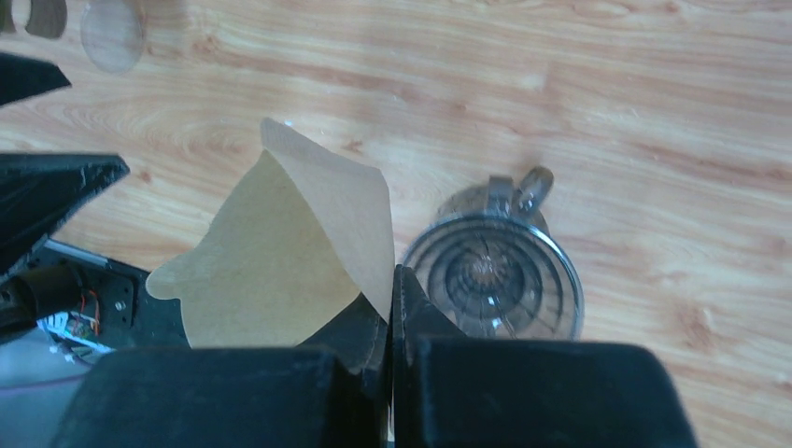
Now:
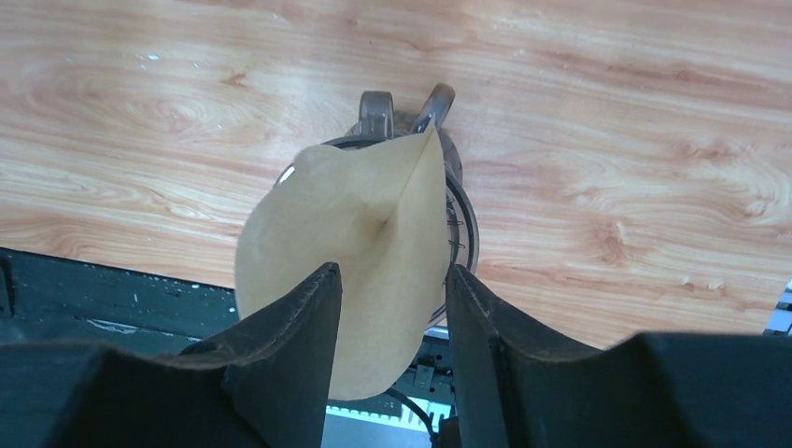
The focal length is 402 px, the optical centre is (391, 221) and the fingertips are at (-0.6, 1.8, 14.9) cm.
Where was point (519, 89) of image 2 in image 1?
[609, 174]
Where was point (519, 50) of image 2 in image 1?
[612, 141]
